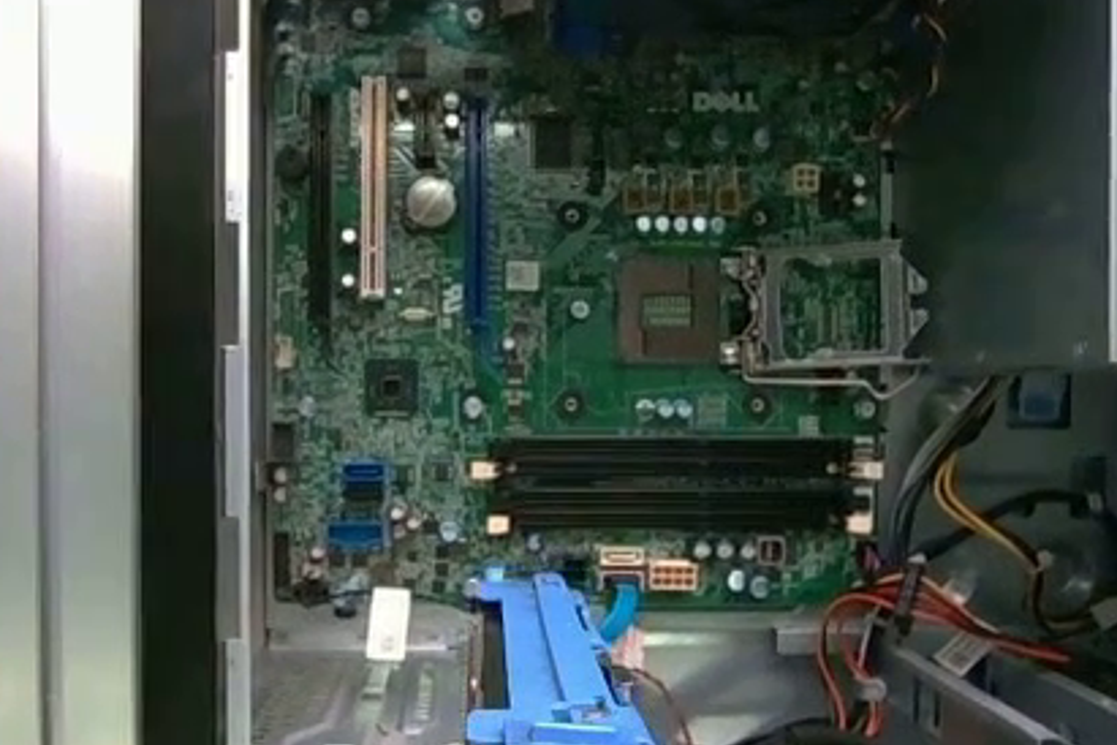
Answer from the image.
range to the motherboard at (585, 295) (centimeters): 43.0
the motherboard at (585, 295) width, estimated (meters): 0.246
